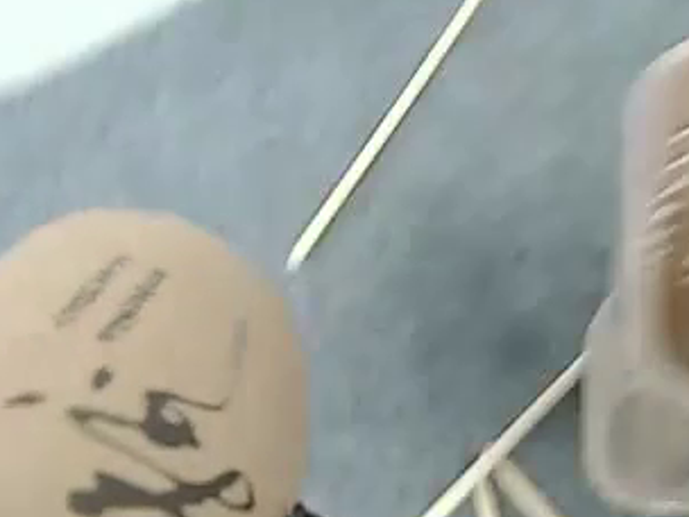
Range to the spot at 656,35, in centimetres? -> It's about 42.4 centimeters away.
The spot at 250,51 further away than the spot at 372,363? (yes/no) -> Yes
How far does the spot at 642,32 lie from the point of view of this shot, in centimetres? -> I'd say 42.6 centimeters.
distance the spot at 372,363 and the spot at 536,436
Give it in centimetres. -> Close to 6.8 centimeters.
Looking at this photo, what's the depth of the spot at 536,436, in centimetres? -> Depth: 35.7 centimeters.
Quick sanity check: the spot at 270,214 more than 20 centimeters out from the camera? (yes/no) -> Yes
How far does the camera sit from the spot at 48,107, in centimetres? -> About 49.0 centimeters.
